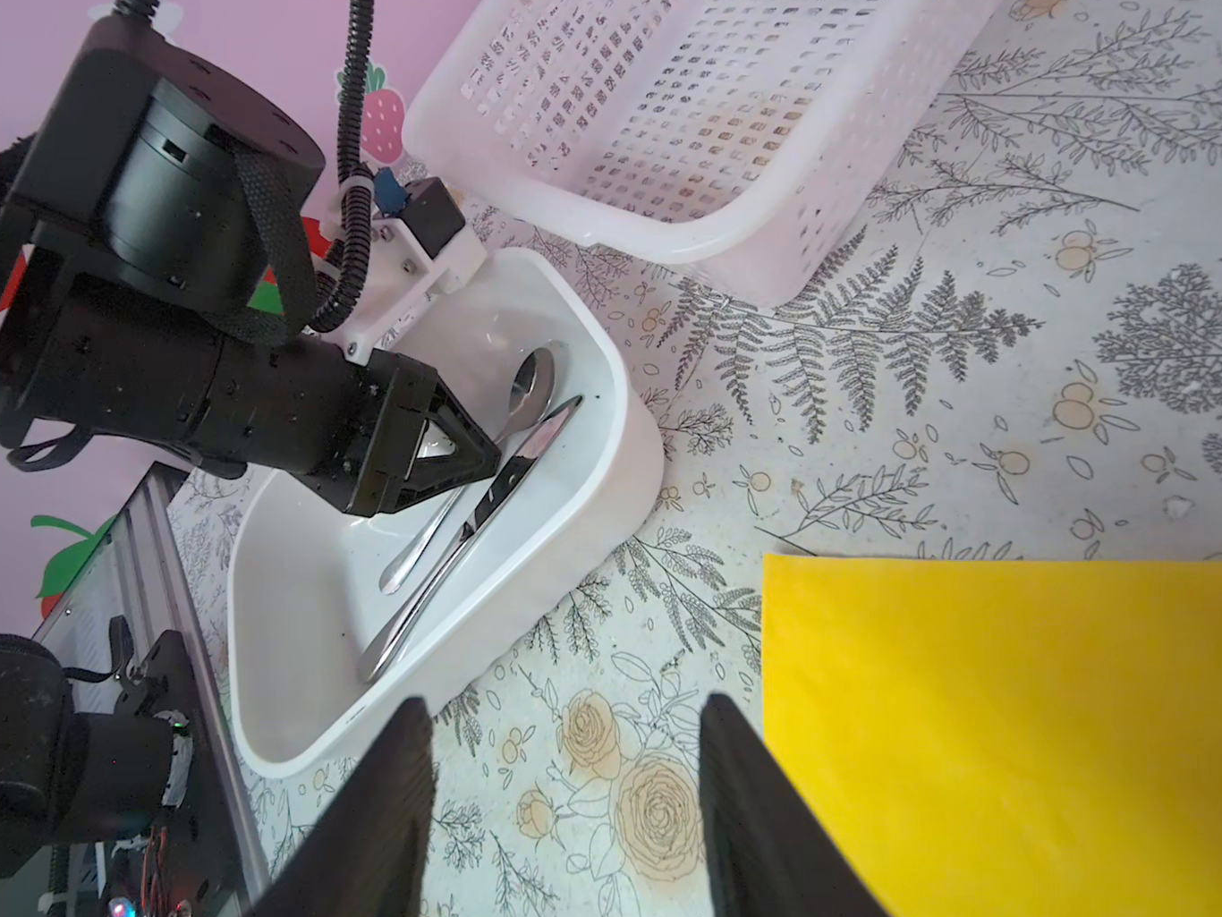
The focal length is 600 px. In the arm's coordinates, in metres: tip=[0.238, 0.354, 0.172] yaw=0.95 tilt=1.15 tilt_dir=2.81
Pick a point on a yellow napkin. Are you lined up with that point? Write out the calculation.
Yellow napkin: pixel (1114, 751)
Where the gripper would land if it went straight down: (807, 783)
Error right in the image ≈ 0.085 m
Error up in the image ≈ 0.004 m
Image right, in the arm's axes = (cos(yaw), sin(yaw)) = (cos(0.95), sin(0.95)) = (0.582, 0.813)
Image up, in the arm's axes = (-sin(yaw), cos(yaw)) = (-0.813, 0.582)
Move = error right · image right + error up · image up = 0.085 · (0.582, 0.813) + 0.004 · (-0.813, 0.582) = (0.046, 0.071) m
Target = tip + move = (0.238, 0.354) + (0.046, 0.071) = (0.284, 0.425) m
Distance to move = √(0.046² + 0.071²) = 0.085 m
Lined up (within 0.02 m)? 0.085 ≥ 0.02, so no
